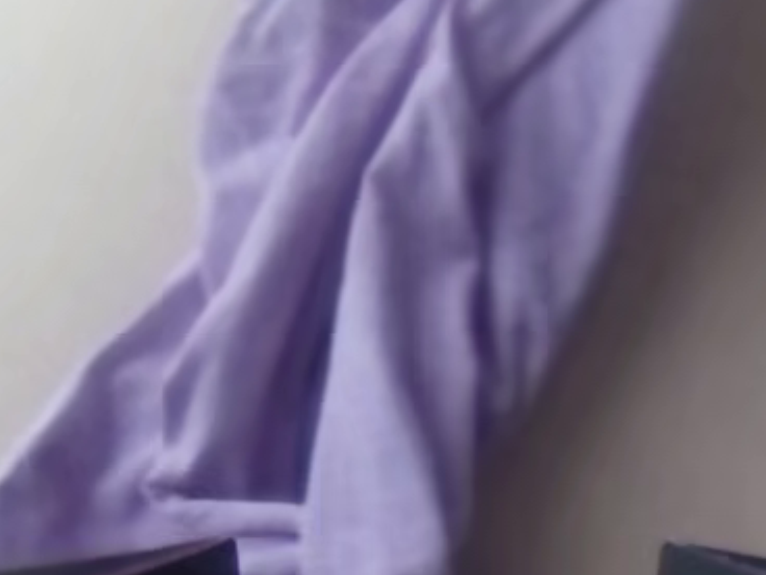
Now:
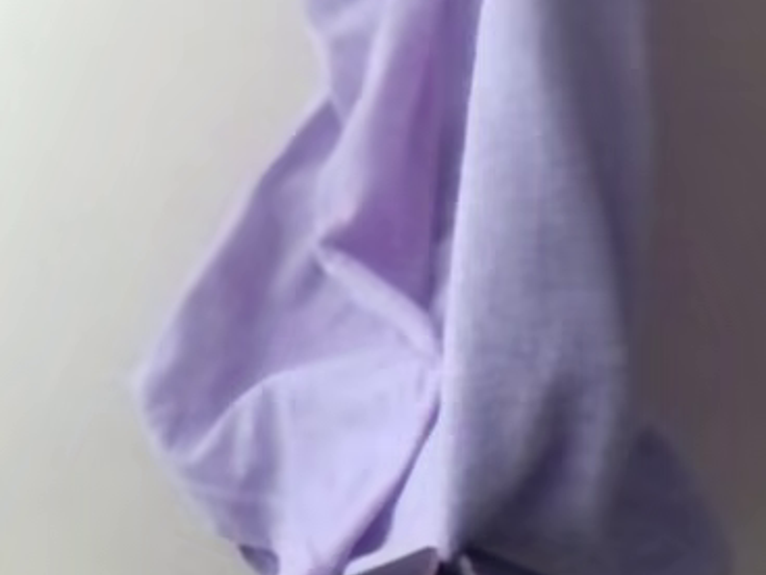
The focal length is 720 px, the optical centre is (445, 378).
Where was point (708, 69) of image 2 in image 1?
[681, 308]
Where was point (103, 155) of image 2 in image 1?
out of view
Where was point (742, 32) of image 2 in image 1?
[731, 262]
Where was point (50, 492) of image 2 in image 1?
out of view
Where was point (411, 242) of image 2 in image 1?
[259, 494]
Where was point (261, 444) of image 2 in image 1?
out of view
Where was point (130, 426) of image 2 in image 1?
out of view
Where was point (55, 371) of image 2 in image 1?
out of view
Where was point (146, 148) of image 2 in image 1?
out of view
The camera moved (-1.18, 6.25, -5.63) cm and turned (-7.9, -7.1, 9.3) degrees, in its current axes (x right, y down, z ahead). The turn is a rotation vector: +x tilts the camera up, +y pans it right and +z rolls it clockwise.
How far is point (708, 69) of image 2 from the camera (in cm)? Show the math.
Match in image 1: (681, 308)
Lens distortion: too large to triangulate
Depth by eye ~ 27.6 cm
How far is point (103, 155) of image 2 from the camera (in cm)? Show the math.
Match in image 1: out of view, so can't triangulate
Depth by eye ~ 30.8 cm
